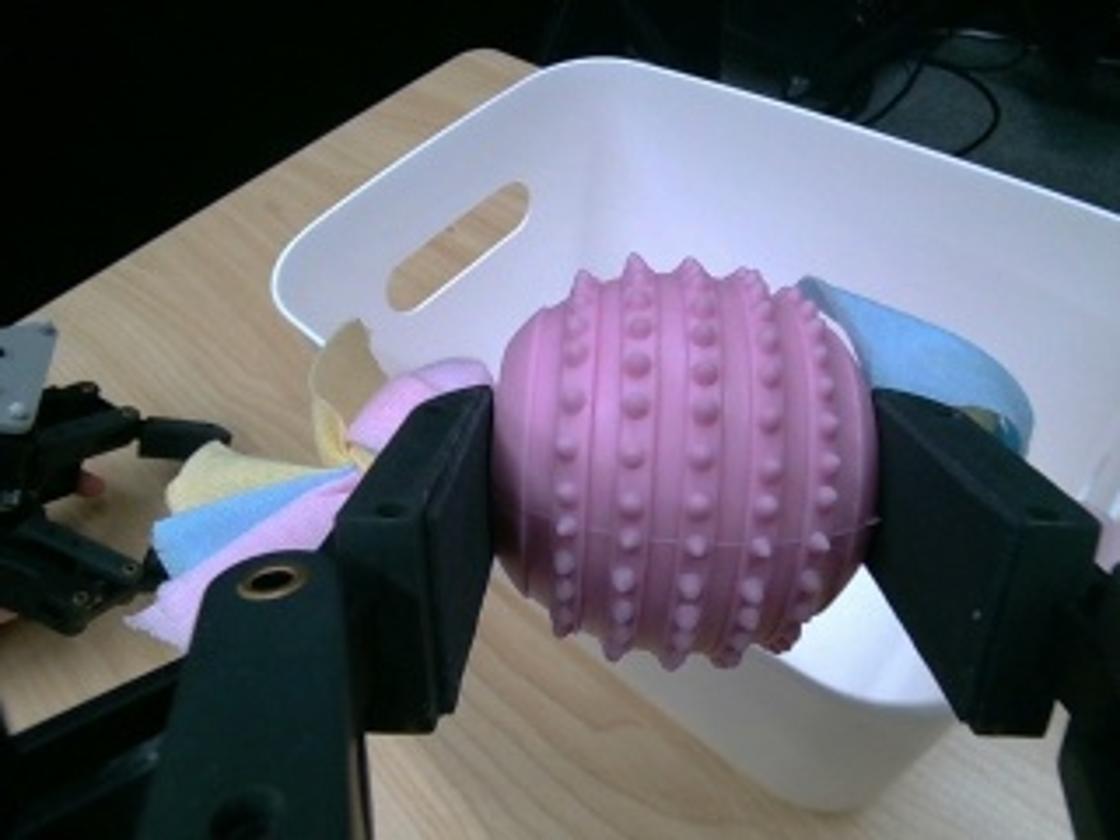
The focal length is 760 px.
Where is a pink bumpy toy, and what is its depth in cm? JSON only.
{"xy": [687, 432], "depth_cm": 8.9}
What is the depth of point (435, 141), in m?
0.294
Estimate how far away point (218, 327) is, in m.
0.461
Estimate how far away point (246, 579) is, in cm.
6.7
